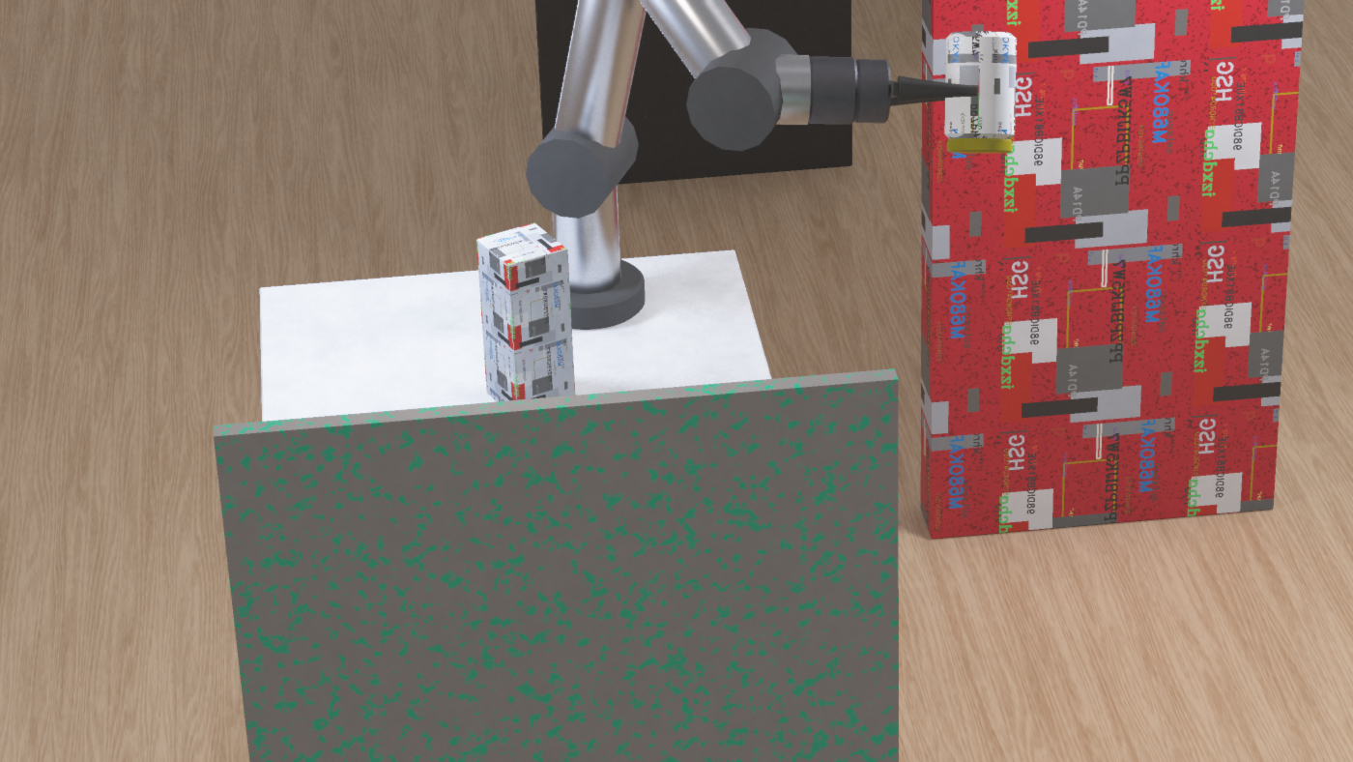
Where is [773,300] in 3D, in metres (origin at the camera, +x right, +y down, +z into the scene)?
(0.165, -0.137, 5.856)

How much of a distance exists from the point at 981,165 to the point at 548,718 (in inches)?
73.56

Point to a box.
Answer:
(526, 314)

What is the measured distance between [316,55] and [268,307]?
2.728m

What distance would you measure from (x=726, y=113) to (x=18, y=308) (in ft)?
7.976

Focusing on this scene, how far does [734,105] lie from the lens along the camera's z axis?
3.792m

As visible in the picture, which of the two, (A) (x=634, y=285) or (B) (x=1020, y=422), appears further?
(B) (x=1020, y=422)

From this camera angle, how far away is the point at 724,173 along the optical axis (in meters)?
6.282

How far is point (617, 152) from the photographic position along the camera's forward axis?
158.37 inches

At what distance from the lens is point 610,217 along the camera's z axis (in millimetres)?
4062

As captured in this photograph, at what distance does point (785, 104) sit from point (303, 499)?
3.184ft

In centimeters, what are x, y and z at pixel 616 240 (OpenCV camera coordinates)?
(-7.2, -16.7, 408.7)

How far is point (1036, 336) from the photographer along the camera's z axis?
5.014m

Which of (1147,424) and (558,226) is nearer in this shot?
(558,226)

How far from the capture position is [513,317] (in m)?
3.840

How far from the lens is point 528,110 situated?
656.8 cm

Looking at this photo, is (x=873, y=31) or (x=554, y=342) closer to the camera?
(x=554, y=342)

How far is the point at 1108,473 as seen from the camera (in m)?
5.141
